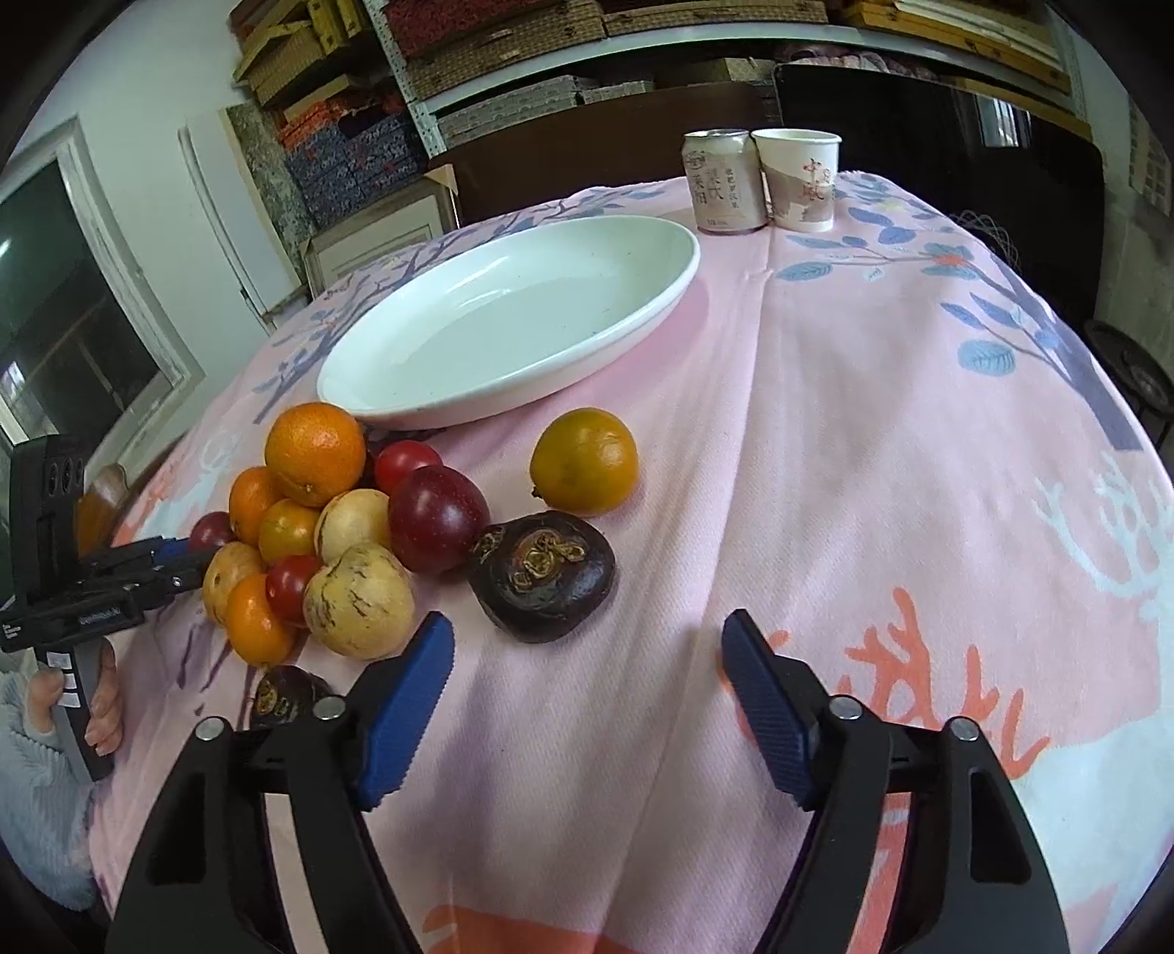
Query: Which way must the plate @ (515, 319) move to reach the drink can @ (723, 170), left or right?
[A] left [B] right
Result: B
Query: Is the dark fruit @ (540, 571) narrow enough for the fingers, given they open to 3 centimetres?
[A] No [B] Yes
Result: A
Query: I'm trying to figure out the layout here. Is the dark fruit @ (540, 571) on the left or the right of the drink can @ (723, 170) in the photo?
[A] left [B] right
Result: A
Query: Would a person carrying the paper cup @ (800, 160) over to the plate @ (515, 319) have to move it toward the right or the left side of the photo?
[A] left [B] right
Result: A
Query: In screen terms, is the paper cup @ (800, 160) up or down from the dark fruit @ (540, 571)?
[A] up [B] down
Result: A
